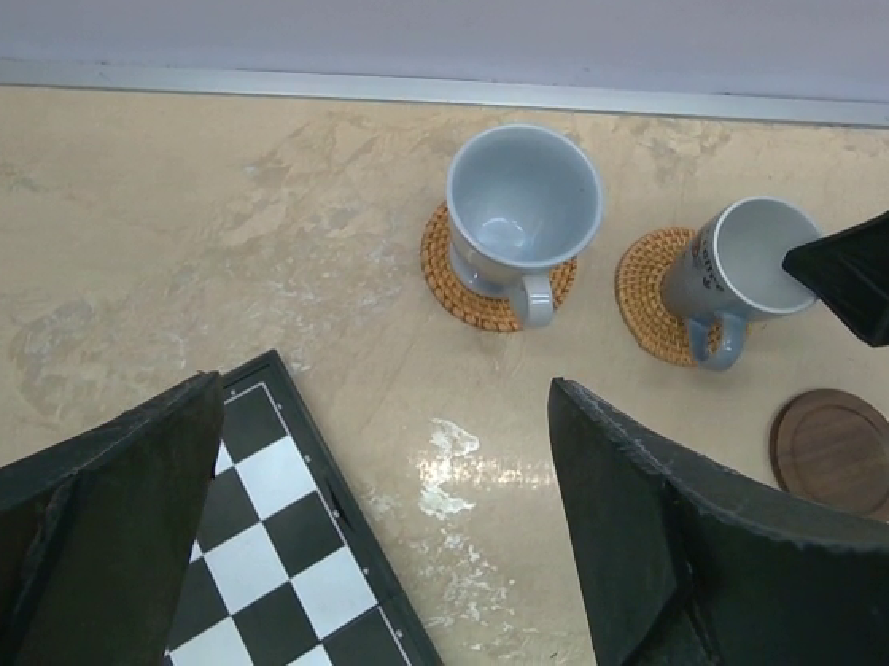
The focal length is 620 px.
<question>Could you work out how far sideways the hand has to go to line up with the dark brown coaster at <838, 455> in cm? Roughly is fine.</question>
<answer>My estimate is 28 cm right.</answer>
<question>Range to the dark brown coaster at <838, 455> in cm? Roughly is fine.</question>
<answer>Roughly 40 cm from the viewpoint.</answer>
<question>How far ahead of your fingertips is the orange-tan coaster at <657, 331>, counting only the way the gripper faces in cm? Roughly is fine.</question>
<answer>Around 18 cm to go.</answer>
